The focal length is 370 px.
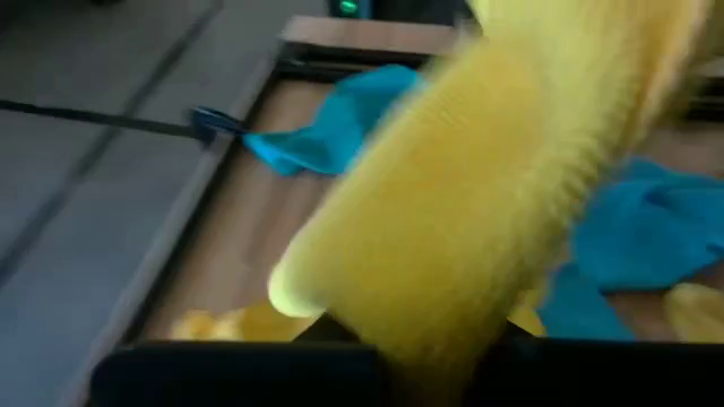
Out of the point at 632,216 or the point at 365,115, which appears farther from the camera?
the point at 365,115

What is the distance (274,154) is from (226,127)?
9.4cm

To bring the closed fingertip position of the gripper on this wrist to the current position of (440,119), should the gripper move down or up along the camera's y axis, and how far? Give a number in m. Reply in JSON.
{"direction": "up", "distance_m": 0.039}

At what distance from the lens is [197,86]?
2006mm

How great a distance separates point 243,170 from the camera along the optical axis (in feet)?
1.687

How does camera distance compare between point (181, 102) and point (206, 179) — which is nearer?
point (206, 179)

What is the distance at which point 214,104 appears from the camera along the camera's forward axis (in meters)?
1.913

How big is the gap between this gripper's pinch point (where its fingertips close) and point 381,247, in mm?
36

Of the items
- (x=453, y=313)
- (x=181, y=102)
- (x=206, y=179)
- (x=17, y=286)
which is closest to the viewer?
(x=453, y=313)

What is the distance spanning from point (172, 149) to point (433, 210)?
76.14 inches

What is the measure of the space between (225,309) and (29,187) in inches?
75.16

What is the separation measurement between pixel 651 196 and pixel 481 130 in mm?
412

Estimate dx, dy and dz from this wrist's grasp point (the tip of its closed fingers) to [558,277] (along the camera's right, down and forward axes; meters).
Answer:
(0.187, 0.053, 0.262)

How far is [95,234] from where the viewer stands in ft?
4.963

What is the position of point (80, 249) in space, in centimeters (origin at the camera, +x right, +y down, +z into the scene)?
(-115.9, 17.4, 148.0)

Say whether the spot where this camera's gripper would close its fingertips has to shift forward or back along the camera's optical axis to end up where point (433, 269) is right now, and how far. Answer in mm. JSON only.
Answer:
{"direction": "back", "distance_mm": 38}

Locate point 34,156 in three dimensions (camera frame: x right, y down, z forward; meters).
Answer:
(-1.632, -0.248, 1.791)

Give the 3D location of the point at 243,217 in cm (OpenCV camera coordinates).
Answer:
(-15.6, 1.4, 47.2)

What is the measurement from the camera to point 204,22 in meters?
2.358

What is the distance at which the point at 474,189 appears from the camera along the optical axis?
0.252 feet

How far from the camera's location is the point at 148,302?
404mm

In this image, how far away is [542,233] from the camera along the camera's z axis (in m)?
0.071

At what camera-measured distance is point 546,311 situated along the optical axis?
0.351 m

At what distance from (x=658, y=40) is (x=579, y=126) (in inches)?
1.04

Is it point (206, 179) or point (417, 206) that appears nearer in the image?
point (417, 206)

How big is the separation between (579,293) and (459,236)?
35.6 cm

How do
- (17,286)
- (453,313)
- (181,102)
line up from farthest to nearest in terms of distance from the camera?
(181,102)
(17,286)
(453,313)
